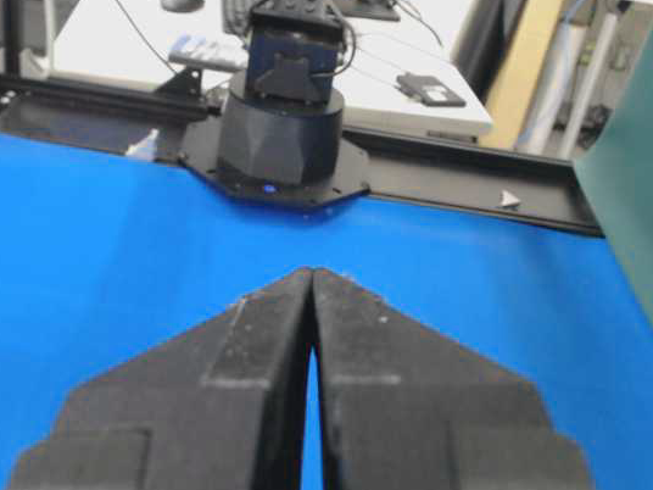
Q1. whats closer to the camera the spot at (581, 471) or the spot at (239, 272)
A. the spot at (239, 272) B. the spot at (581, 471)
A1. B

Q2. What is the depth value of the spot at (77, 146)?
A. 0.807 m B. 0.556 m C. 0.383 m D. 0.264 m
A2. A

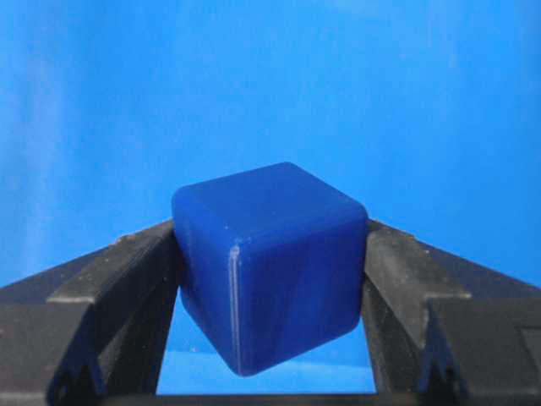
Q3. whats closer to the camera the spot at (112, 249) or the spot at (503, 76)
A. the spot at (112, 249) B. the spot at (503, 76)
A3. A

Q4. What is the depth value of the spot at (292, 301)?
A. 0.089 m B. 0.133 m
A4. B

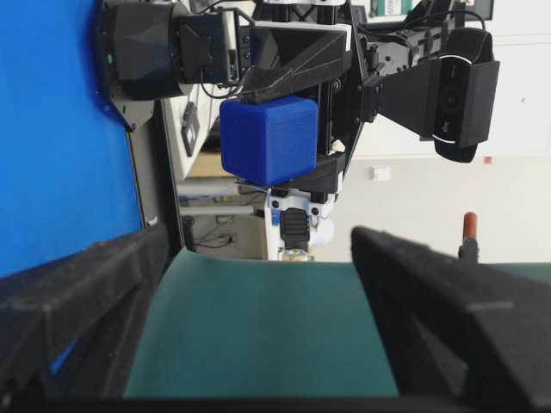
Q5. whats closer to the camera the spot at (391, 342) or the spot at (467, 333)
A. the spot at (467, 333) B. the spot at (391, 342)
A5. A

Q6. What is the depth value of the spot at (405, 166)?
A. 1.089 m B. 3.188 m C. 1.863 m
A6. B

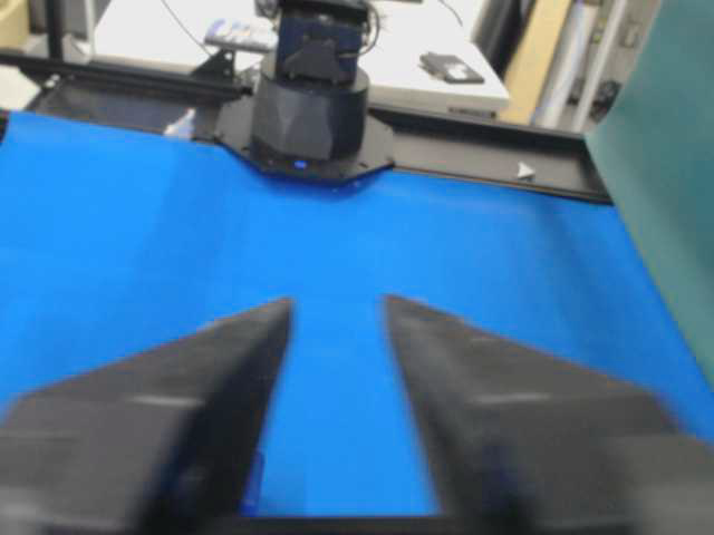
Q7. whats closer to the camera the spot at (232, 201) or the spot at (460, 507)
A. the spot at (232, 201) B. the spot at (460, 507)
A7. B

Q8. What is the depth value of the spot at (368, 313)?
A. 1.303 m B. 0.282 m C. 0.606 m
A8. C

